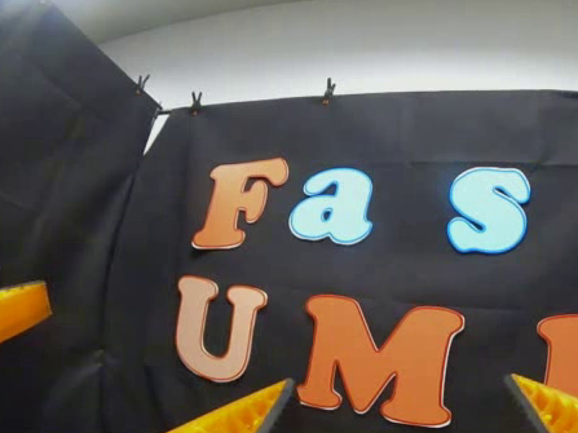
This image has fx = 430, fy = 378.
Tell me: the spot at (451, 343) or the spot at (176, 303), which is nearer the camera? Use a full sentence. Of the two, the spot at (451, 343) and the spot at (176, 303), the one nearest the camera is the spot at (451, 343).
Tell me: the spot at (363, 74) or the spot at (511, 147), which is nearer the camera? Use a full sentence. Of the two, the spot at (363, 74) and the spot at (511, 147), the one nearest the camera is the spot at (511, 147).
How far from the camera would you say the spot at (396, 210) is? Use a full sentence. As far as I can tell, the spot at (396, 210) is 91.1 cm from the camera.
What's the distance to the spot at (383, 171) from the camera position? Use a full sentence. In this image, the depth of the spot at (383, 171) is roughly 96.6 cm.
